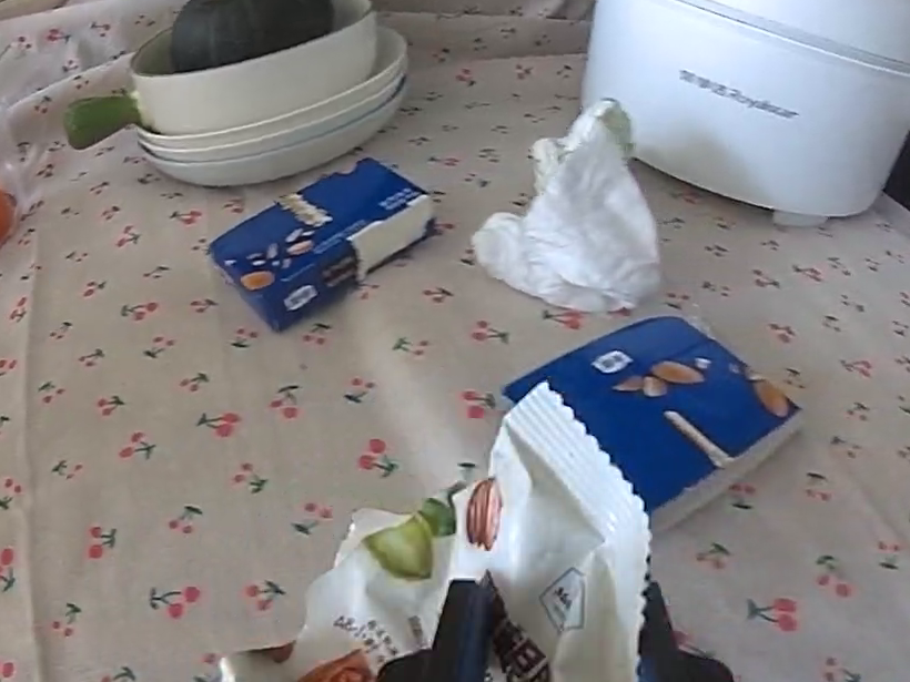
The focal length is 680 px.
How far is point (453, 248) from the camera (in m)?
0.310
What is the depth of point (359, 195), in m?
0.288
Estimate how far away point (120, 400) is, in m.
0.238
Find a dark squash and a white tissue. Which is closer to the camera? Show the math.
Dark squash: at (251, 12), depth ~ 28.6 cm
White tissue: at (584, 247), depth ~ 25.1 cm
Depths: 25.1 < 28.6
Closer: white tissue
